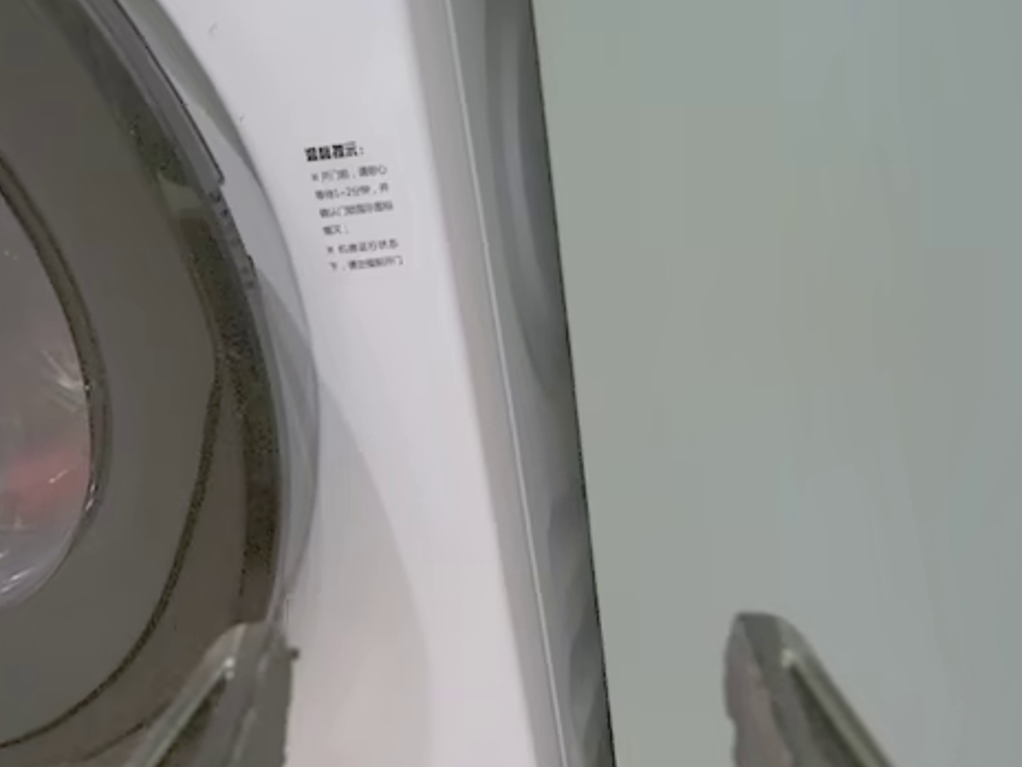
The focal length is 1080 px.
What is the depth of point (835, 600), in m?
0.462
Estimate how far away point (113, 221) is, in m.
0.398
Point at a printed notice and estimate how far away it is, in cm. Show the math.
Pixel: (355, 208)
Opposite edges: (345, 143), (367, 269)
Size in the image = √((367 - 345)² + (269 - 143)²) = 128 px
Actual size ≈ 4.7 cm
Depth = focal length · actual size / size in the image = 1080 · 4.7 / 128 = 39.7 cm
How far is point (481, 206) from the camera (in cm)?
40.4
